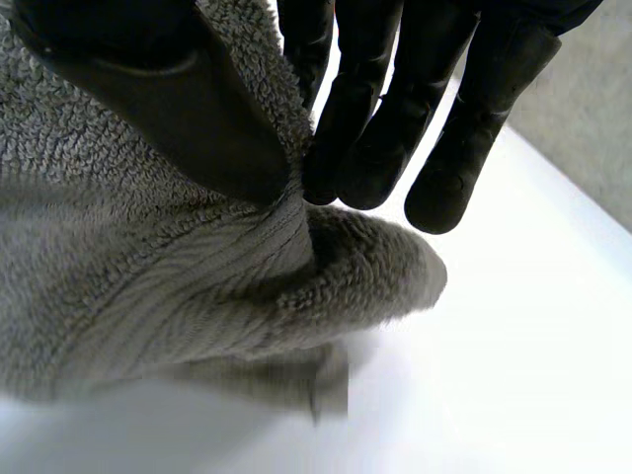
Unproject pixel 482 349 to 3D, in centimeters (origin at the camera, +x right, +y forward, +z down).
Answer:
(11.5, 26.1, 7.8)

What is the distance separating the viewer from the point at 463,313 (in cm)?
27.4

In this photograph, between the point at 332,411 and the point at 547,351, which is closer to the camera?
the point at 332,411

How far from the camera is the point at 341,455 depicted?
180 mm

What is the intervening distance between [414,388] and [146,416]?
13.8 centimetres

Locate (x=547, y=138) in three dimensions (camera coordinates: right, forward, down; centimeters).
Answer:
(37.1, 60.9, -15.0)

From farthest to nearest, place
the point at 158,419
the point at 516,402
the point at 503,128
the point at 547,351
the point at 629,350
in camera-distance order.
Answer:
the point at 503,128 → the point at 629,350 → the point at 547,351 → the point at 516,402 → the point at 158,419

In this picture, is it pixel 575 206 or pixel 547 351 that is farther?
pixel 575 206

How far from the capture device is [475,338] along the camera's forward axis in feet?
0.87

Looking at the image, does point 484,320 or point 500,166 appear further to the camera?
point 500,166

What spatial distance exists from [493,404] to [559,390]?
0.07 meters

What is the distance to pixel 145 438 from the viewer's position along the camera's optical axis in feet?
0.53

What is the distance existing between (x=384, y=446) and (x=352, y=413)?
0.02 m

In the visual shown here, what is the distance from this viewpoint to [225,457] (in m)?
0.17

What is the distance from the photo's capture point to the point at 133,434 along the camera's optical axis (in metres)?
0.16

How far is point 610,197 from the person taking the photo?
58.4 cm

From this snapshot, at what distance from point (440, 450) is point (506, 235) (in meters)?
0.24

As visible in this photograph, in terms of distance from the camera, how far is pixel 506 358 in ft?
0.87

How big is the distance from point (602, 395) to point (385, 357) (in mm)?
199

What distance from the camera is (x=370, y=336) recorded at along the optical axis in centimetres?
22.3

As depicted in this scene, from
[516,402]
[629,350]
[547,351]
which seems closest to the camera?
[516,402]

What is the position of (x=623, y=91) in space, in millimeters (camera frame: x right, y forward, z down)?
(431, 534, -197)

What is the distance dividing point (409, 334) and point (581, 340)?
7.49 inches
